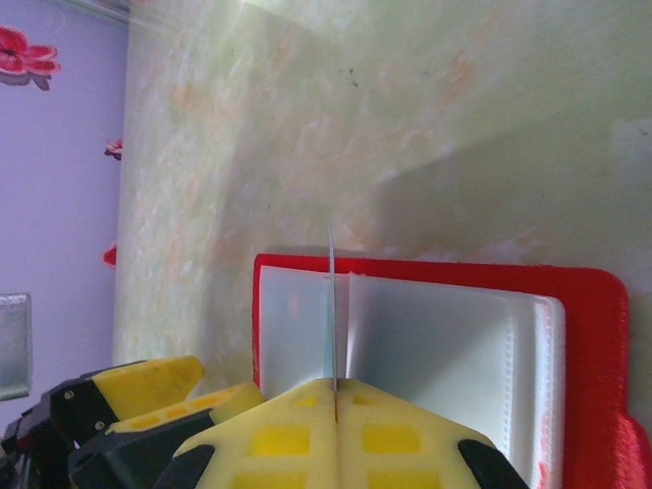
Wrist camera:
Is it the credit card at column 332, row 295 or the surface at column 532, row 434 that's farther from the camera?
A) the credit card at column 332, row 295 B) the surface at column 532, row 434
A
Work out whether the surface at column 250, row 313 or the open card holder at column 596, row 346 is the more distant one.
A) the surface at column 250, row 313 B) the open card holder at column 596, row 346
A
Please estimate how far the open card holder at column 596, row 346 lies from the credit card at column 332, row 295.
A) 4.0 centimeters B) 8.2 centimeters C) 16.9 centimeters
B
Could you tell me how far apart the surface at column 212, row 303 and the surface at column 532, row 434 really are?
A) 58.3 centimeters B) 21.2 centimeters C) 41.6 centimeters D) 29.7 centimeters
B
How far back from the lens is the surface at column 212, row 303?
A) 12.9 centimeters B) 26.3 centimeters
B
